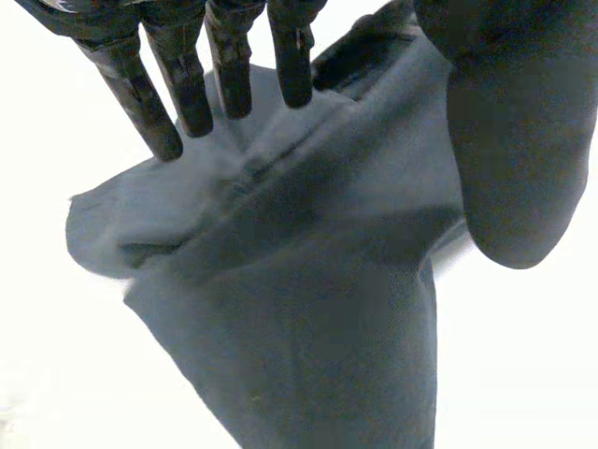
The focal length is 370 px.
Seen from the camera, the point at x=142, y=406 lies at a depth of 225 millimetres.
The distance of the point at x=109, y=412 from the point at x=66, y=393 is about 47 millimetres.
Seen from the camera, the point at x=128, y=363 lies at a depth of 252 millimetres.
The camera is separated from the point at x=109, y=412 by 231 millimetres.
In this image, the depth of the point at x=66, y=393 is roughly 252 millimetres.
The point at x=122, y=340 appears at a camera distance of 266 millimetres.
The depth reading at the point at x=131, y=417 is 222 millimetres.
